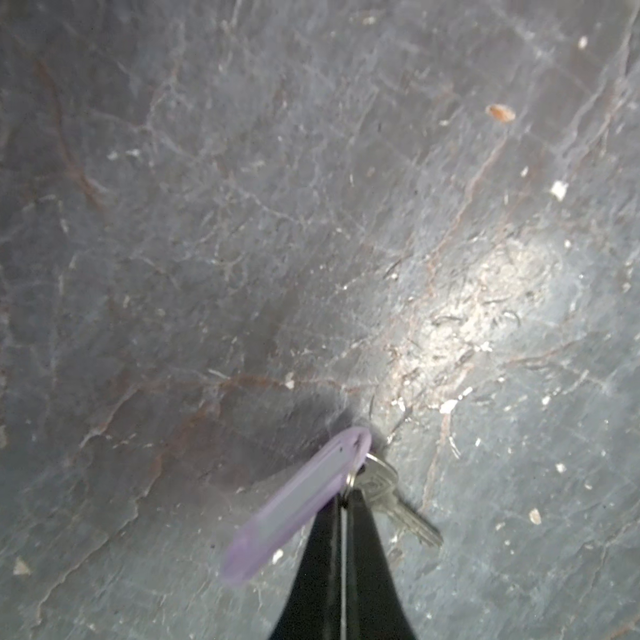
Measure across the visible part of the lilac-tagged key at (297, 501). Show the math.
Real span ~ 6.5 cm
Endpoints: (221, 576), (369, 432)
Span in the image = sqrt((369 - 221)**2 + (576 - 432)**2) = 206 px
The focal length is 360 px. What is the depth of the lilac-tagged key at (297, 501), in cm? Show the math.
Depth = focal length * real span / span in the image = 360 * 6.5 / 206 = 11.4 cm
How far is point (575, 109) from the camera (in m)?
0.09
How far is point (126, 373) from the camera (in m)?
0.10
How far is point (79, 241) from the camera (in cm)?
8.6
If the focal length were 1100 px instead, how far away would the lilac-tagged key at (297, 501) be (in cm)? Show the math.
Depth = focal length * real span / span in the image = 1100 * 6.5 / 206 = 34.7 cm
